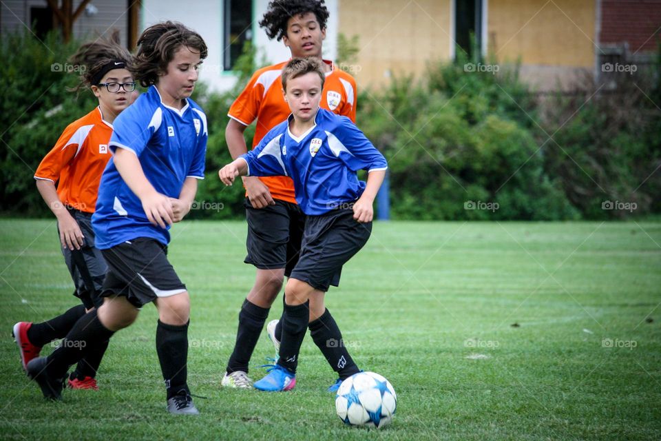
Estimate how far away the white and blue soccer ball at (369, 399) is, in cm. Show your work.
Edge pixels: (335, 399), (396, 399)
Physical span: about 30.9 cm
Span in pixels = 396 - 335 = 61 px
Focal length: about 1510 px
Depth = focal length * physical span / span in pixels = 1510 * 30.9 / 61 = 764.9 cm
